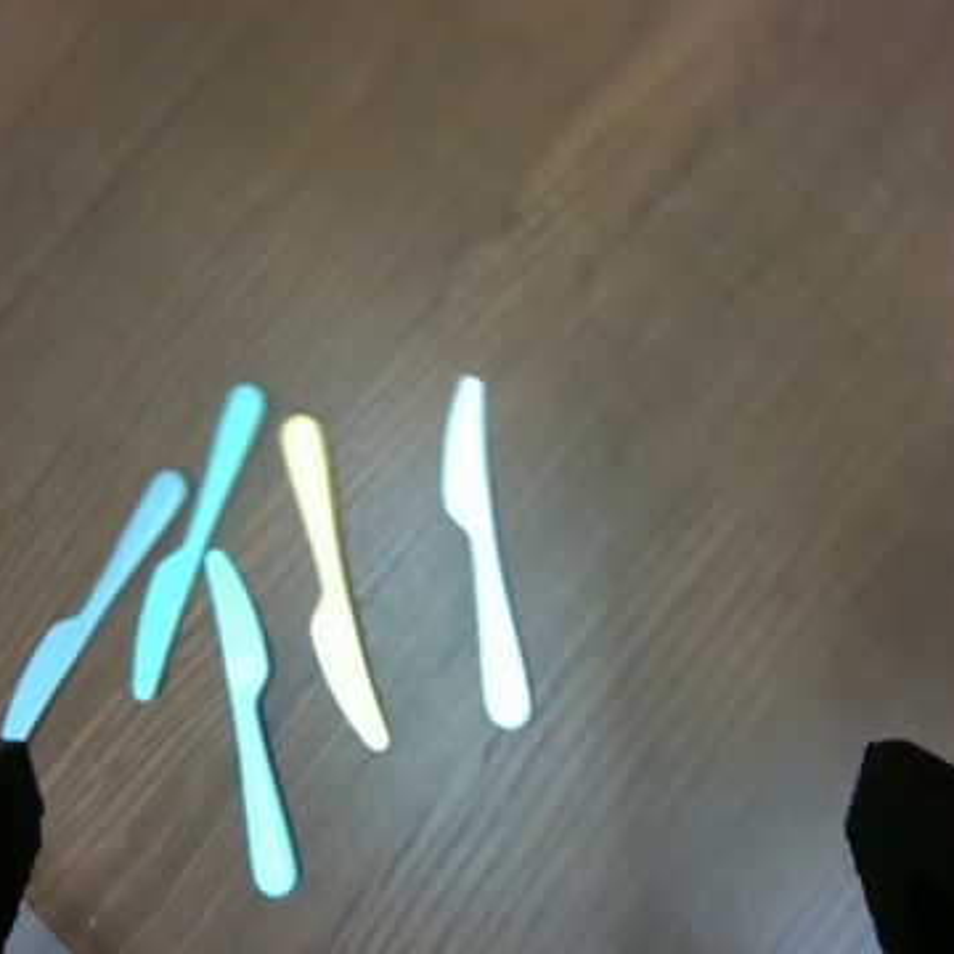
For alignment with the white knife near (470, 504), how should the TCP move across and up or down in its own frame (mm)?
right by 18, down by 123
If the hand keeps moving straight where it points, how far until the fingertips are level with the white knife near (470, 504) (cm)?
31.5
